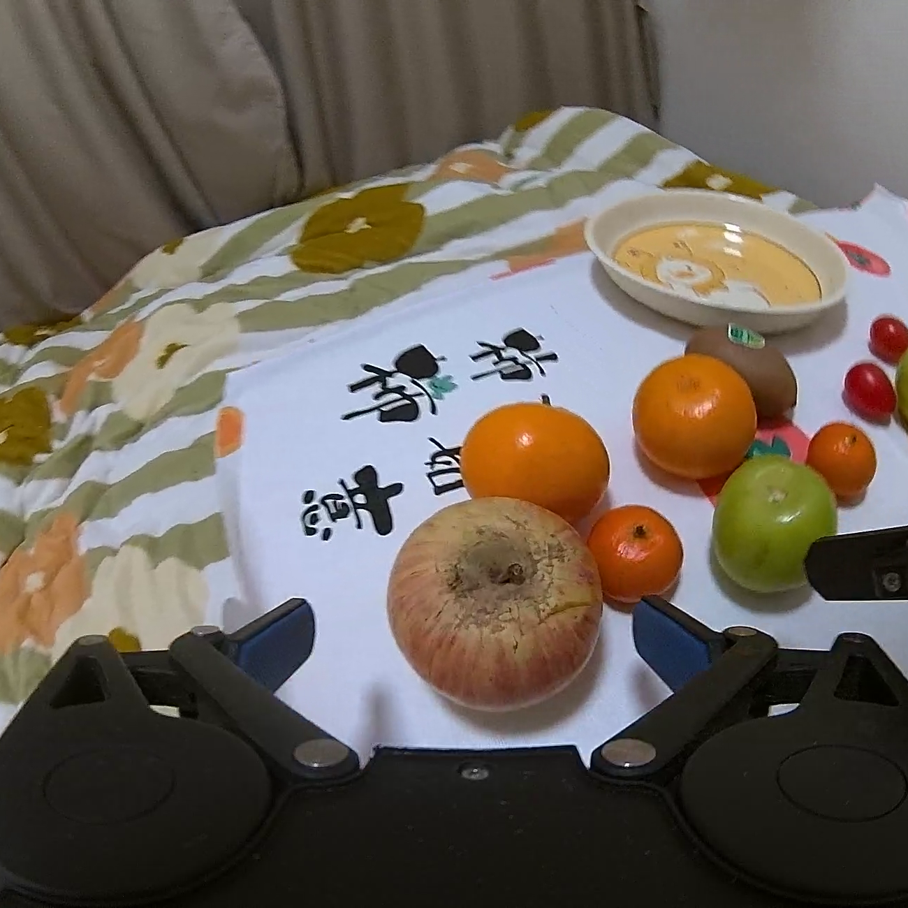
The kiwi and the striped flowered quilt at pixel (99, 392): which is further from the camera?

the striped flowered quilt

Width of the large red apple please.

roughly 6.7 cm

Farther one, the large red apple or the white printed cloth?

the white printed cloth

